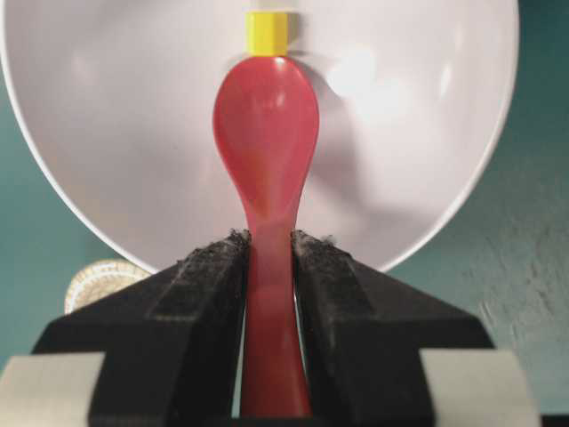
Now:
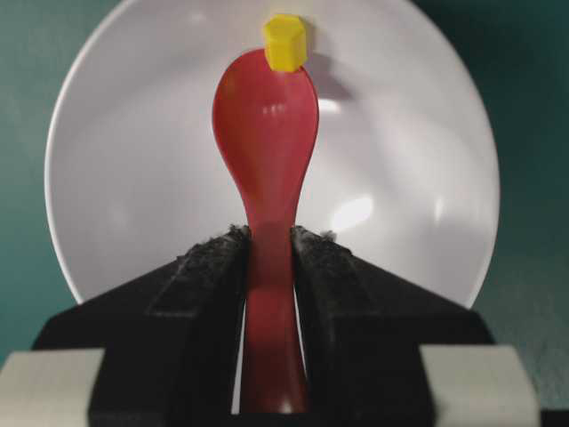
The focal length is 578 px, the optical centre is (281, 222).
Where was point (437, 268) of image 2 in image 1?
[436, 144]
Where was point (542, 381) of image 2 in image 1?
[541, 267]
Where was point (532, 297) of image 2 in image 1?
[537, 179]
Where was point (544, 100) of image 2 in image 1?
out of view
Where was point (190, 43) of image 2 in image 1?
out of view
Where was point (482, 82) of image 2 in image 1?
out of view
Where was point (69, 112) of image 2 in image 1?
out of view
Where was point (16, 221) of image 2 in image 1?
out of view
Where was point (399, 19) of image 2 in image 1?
out of view
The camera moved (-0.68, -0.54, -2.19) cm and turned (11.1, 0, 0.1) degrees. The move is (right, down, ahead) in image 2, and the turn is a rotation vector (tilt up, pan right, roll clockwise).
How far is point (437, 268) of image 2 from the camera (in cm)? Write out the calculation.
In image 1: (436, 144)
Lens distortion: small
Corrected for the turn = (436, 144) rotated by (-11.1, 0, -0.1) degrees = (435, 256)
Disparity in y = 256 - 268 = -12 px
Pixels from centre = 256 - 222 = 34 px
Depth = (focal length · move down - pixels from centre · move ahead) / disparity = (578 · (-0.54) - 34 · (-2.19)) / (-12) = (-312.12 - (-74.46)) / (-12) = -237.66 / (-12) = 19.8 cm
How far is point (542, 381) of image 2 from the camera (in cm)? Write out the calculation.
In image 1: (541, 267)
Lens distortion: small
Corrected for the turn = (541, 267) rotated by (-11.1, 0, -0.1) degrees = (550, 382)
Disparity in x = 550 - 542 = 8 px, too small to triangulate
Depth by eye ≈ 25.7 cm
